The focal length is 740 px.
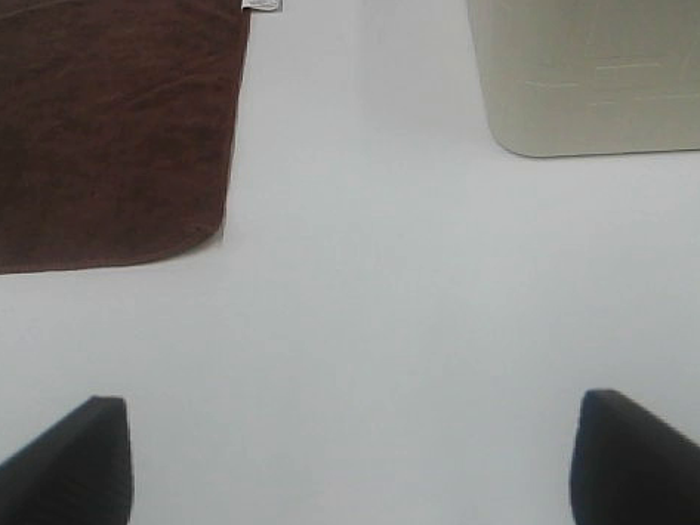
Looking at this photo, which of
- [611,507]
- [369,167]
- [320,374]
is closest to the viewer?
[611,507]

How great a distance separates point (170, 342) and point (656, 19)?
12.57 inches

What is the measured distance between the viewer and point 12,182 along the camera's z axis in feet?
1.60

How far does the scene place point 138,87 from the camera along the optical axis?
0.55m

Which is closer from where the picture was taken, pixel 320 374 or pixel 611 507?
pixel 611 507

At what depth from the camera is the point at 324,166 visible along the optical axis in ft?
1.63

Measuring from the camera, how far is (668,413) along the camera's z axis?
14.72 inches

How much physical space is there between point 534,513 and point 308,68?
366 mm

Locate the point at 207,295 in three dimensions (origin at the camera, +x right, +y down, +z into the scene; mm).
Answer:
(-83, 19, 431)

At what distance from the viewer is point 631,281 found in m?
0.43

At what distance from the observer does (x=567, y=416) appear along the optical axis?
37.4 centimetres

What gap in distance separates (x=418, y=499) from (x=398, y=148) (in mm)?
247

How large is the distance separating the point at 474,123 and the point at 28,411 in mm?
337

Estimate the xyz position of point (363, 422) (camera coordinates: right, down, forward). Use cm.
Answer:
(0.7, 8.1, 37.6)

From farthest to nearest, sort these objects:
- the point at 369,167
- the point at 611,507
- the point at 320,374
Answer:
the point at 369,167 > the point at 320,374 > the point at 611,507

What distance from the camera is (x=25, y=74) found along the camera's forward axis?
21.91 inches

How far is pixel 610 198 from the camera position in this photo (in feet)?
1.54

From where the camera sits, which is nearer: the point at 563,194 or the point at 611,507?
the point at 611,507

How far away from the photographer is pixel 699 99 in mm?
454

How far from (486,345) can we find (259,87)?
0.896 feet

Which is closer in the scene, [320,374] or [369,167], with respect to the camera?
[320,374]

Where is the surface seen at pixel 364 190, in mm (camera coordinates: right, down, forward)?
(10, -47, 482)

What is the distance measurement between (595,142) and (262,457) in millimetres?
290
